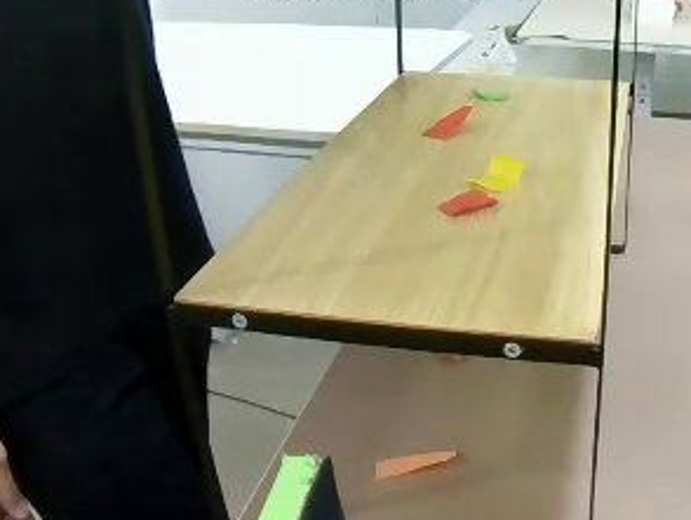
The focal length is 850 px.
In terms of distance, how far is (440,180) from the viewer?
50.7 cm

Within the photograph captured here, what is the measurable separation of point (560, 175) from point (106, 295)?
1.237 ft

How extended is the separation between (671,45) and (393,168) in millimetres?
1453

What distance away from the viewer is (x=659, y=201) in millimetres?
835

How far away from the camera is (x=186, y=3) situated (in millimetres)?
2091

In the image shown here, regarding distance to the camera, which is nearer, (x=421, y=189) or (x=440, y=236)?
(x=440, y=236)

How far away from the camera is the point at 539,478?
501mm

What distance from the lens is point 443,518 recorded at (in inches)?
18.92

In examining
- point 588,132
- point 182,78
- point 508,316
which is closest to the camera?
point 508,316

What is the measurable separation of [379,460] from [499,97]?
294 mm

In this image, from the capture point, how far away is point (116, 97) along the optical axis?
64.9 cm

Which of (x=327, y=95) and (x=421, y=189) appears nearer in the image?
(x=421, y=189)

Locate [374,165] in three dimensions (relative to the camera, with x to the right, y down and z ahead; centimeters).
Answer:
(1.8, -5.9, 53.4)

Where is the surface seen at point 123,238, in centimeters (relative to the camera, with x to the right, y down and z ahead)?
(-18.4, -1.6, 68.5)

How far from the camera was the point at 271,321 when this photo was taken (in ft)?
1.290

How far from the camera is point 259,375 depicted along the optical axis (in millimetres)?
2096

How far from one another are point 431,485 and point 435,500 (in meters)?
0.013

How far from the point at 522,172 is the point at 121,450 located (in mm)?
428

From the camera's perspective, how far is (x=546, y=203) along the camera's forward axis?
1.535 feet

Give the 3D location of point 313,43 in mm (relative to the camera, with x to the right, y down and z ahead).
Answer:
(-67, -400, 1551)

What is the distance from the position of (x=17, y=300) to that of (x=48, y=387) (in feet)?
0.272

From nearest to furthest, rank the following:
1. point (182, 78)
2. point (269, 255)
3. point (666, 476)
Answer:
point (269, 255), point (666, 476), point (182, 78)

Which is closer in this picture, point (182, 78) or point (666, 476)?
point (666, 476)
